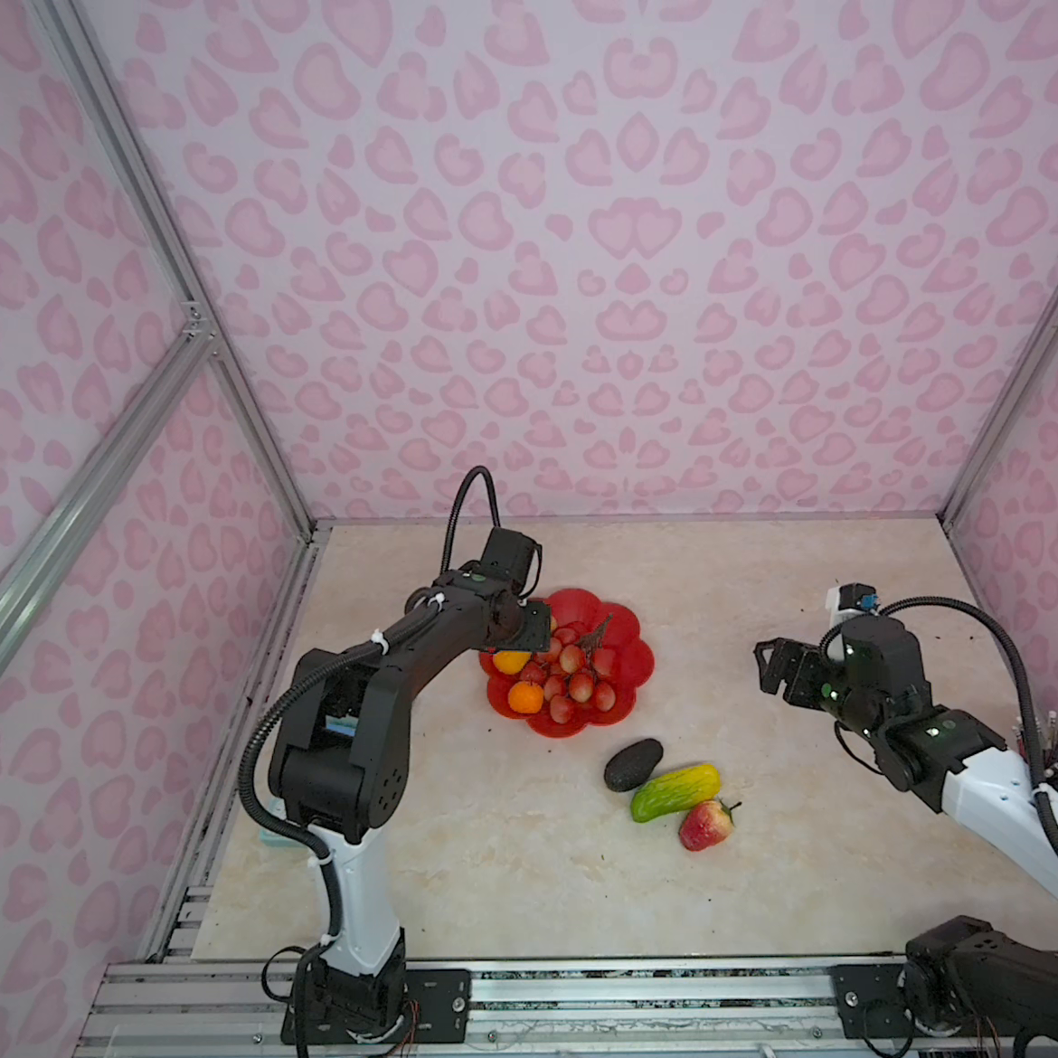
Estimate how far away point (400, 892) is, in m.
0.836
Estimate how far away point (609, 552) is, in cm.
119.1
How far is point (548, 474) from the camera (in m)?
1.196
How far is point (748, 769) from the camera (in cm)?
93.2
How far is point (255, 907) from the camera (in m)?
0.820
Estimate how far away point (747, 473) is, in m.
1.199
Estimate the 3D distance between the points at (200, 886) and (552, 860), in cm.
44.7
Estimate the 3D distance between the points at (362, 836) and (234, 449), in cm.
76.6
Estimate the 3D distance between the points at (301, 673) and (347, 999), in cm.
35.0
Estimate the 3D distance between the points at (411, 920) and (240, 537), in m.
0.646
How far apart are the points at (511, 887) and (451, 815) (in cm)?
12.4
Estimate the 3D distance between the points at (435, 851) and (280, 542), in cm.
64.7
